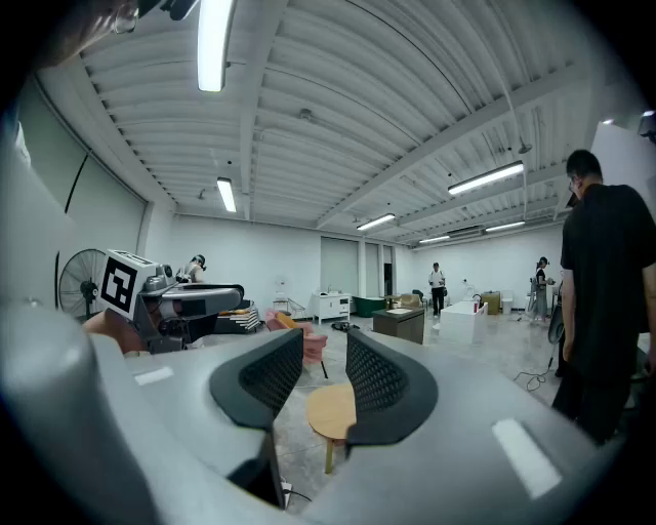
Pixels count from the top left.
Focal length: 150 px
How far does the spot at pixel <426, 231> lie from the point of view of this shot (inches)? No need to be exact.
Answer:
192 in
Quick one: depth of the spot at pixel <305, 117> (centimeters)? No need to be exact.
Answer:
124 cm
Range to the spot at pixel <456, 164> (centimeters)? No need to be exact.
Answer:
172 cm
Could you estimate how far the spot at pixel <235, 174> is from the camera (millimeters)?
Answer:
2170 mm
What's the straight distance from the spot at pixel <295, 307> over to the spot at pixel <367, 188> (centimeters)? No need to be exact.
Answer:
333 cm
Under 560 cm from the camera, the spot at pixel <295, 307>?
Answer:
yes
